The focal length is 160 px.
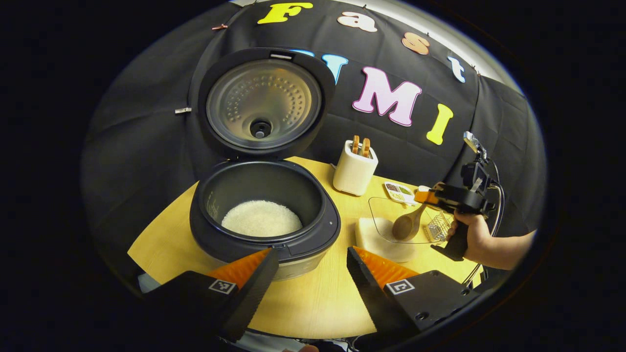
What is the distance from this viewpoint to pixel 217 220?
24.6cm

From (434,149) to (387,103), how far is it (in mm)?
446

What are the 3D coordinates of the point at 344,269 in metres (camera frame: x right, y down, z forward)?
(0.067, 0.221, 0.283)

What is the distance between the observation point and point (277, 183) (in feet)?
1.091

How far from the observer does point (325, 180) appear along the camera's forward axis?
61.2cm

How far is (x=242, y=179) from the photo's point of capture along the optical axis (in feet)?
0.971

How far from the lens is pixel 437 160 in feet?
2.503

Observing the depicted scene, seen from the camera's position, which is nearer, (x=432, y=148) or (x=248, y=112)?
(x=248, y=112)

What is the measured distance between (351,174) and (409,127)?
0.522 m

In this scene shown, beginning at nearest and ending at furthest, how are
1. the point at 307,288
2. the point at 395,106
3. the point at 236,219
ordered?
the point at 307,288, the point at 236,219, the point at 395,106

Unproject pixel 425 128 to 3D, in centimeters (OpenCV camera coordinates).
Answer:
(63.5, -33.4, 67.8)

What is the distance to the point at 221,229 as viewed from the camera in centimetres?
15.7

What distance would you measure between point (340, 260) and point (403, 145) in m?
0.741

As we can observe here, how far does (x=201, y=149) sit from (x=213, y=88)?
70.5cm

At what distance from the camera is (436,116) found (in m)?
0.632

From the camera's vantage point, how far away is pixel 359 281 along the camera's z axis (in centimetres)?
9.2

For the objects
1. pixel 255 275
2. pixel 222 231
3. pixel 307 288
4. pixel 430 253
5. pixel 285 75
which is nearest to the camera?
pixel 255 275

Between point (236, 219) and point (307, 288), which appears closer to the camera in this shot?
point (307, 288)

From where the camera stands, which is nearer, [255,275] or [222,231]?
[255,275]

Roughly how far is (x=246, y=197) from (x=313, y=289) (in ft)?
0.852

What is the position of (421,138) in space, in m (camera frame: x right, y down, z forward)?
(0.618, -0.271, 0.709)

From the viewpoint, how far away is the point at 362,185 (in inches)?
20.99

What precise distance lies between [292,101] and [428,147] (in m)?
0.872
